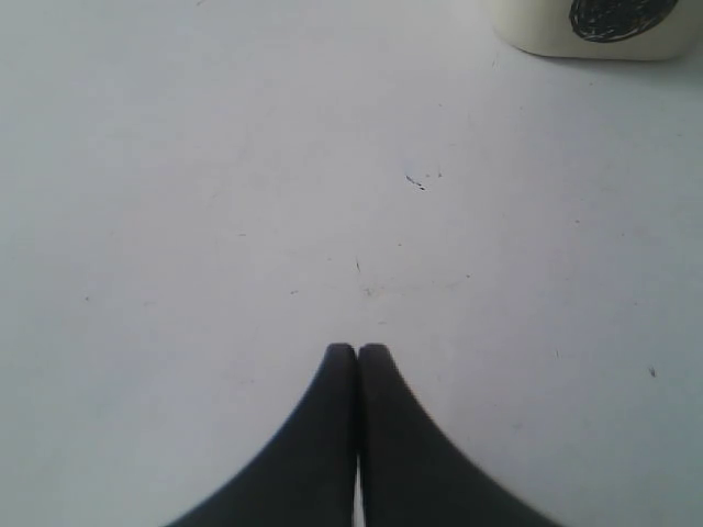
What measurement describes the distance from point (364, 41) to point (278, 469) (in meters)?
0.42

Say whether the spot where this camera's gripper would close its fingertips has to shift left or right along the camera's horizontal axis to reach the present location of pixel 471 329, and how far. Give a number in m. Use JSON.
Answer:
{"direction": "right", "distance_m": 0.058}

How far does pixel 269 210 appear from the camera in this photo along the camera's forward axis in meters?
0.32

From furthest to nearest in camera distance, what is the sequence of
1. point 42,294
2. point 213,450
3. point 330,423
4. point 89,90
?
point 89,90 > point 42,294 > point 213,450 > point 330,423

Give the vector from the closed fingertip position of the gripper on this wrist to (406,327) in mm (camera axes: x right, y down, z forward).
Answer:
(26, 11, 144)

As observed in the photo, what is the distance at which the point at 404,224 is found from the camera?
1.026 feet

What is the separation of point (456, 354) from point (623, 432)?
0.08m

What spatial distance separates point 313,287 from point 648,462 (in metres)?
0.17

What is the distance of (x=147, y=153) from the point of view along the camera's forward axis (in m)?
0.34

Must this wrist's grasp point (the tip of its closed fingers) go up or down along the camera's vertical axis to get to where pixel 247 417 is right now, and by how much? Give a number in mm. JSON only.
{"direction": "down", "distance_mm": 43}

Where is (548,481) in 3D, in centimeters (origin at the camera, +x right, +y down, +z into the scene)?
(8.1, 9.9, 22.3)

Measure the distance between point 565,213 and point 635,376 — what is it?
10.8cm

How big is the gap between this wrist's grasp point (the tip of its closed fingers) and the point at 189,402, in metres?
0.14

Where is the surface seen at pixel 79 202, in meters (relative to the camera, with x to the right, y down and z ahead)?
(-0.155, -0.021, 0.313)

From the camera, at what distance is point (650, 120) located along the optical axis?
39.0 cm

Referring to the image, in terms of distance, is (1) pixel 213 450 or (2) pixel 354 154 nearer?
(1) pixel 213 450

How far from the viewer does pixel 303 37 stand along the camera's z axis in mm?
443

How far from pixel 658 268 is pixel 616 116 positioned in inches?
5.46

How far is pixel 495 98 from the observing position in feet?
1.31

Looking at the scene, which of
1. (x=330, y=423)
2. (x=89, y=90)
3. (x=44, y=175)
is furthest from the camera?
(x=89, y=90)

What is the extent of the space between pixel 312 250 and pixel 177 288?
72mm

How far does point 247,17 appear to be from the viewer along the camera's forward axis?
0.46m

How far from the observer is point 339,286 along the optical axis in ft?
0.92

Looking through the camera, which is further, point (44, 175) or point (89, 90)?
point (89, 90)

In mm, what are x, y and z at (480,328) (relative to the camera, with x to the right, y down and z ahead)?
(64, 44, 266)

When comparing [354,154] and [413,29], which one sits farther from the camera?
[413,29]

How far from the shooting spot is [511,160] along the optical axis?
1.163ft
